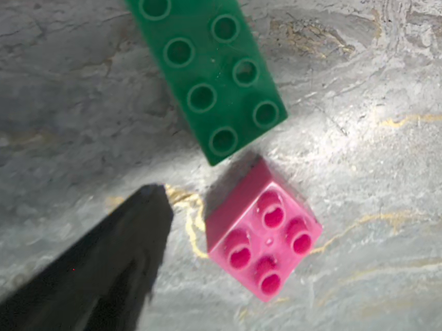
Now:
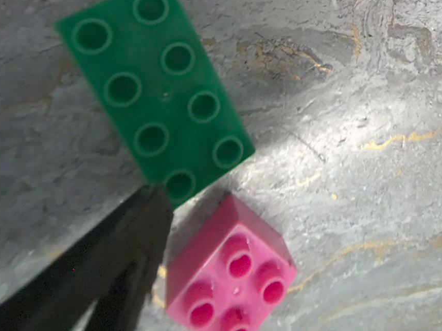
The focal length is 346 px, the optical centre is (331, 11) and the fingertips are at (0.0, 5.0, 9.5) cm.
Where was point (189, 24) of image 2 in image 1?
out of view
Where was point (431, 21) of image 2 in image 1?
out of view
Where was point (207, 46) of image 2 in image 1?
[246, 21]
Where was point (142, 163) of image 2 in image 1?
[192, 119]
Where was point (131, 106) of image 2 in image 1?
[185, 67]
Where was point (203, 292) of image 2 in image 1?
[241, 238]
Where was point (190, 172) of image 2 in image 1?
[233, 130]
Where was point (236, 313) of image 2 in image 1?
[268, 261]
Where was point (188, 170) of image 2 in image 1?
[231, 128]
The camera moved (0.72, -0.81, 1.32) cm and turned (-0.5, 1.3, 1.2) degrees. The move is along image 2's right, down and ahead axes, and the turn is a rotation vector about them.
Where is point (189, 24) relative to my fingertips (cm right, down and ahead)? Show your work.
Match in image 1: out of view, so can't triangulate
Depth by eye ≈ 10.8 cm
Right of the camera = (x - centre x) · depth / focal length = (189 - 331) · 10.8 / 346 = -4.4 cm
Down from the camera = (y - centre y) · depth / focal length = (24 - 11) · 10.8 / 346 = 0.4 cm
From the fingertips = (right, down, depth) - fingertips = (-4.4, 0.4, 10.8) - (0.0, 5.0, 9.5) = (-4.4, -4.6, 1.3) cm
Would the fingertips close on that exact spot? no
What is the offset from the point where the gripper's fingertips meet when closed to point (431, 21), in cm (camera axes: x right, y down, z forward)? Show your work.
Match in image 1: out of view, so can't triangulate
Depth by eye ≈ 17.0 cm
Right of the camera = (x - centre x) · depth / focal length = (431 - 331) · 17.0 / 346 = 4.9 cm
Down from the camera = (y - centre y) · depth / focal length = (21 - 11) · 17.0 / 346 = 0.5 cm
From the fingertips = (right, down, depth) - fingertips = (4.9, 0.5, 17.0) - (0.0, 5.0, 9.5) = (4.9, -4.5, 7.5) cm
Would the fingertips close on that exact spot? no
